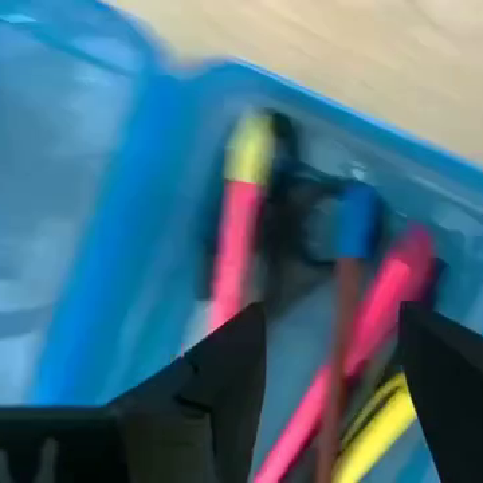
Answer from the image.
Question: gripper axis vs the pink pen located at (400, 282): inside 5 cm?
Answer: yes

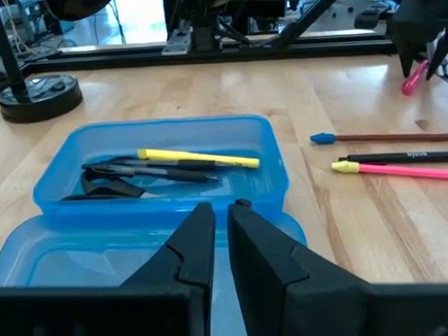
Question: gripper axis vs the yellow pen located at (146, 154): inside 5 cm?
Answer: no

